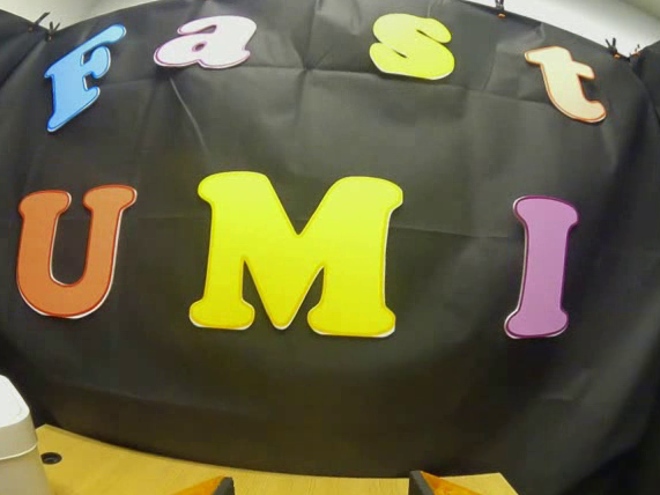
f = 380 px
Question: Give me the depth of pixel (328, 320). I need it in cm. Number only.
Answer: 63.5

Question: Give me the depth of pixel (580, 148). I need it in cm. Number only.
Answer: 70.9

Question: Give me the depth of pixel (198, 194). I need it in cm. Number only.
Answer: 67.1

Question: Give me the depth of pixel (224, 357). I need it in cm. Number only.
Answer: 62.4

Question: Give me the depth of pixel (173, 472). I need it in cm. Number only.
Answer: 54.9

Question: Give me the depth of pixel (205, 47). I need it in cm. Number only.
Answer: 75.6

